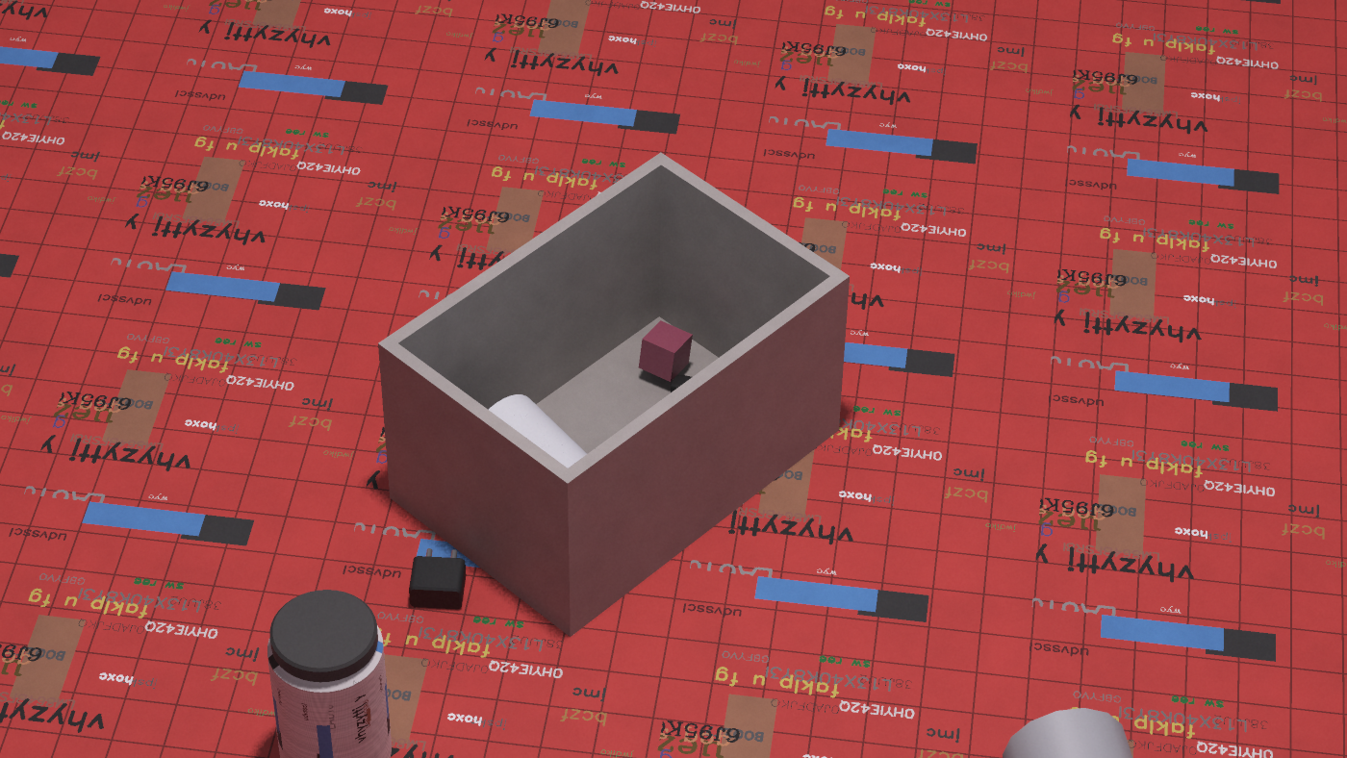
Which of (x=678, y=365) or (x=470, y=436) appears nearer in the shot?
(x=470, y=436)

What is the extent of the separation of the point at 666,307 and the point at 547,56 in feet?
1.17

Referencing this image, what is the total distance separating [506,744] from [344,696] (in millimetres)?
163

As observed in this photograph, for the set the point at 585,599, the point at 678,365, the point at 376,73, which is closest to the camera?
the point at 585,599

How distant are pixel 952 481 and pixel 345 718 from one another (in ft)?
1.81

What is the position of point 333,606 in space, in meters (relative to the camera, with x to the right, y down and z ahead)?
(-0.237, 0.158, 2.229)

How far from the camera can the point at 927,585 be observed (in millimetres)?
2435

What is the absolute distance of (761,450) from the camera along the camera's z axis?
2.47m

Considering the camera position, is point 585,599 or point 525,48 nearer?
point 585,599

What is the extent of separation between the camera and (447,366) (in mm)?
2436

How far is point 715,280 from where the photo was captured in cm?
254.3

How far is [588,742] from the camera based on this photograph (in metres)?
2.33

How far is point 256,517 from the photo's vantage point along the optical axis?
8.121 feet

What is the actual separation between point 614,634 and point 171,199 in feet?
2.01

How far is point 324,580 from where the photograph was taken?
2432mm

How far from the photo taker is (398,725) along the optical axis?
233.5 cm

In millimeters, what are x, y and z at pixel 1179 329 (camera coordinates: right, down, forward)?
(416, -41, 2632)

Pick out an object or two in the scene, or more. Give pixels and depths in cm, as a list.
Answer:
- block [665, 350]: 254.5 cm
- plug [437, 581]: 240.1 cm
